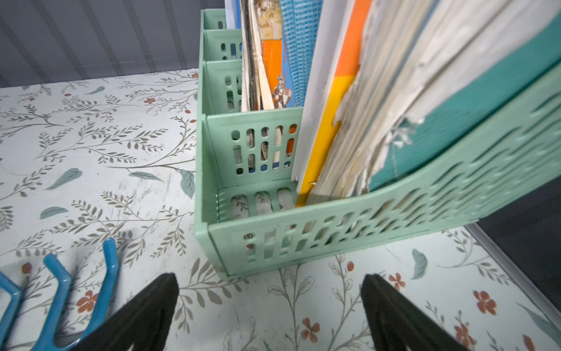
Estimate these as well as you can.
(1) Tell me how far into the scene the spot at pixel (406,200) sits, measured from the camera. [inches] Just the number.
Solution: 5.1
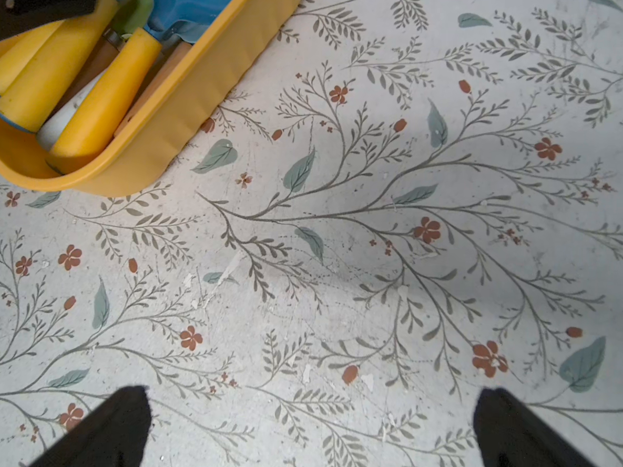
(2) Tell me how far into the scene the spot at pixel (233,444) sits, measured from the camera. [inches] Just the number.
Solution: 8.8
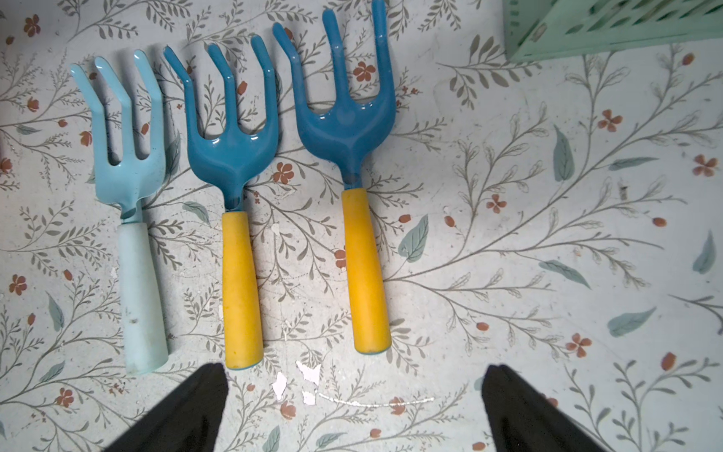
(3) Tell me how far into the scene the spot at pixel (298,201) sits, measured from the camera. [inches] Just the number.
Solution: 8.6
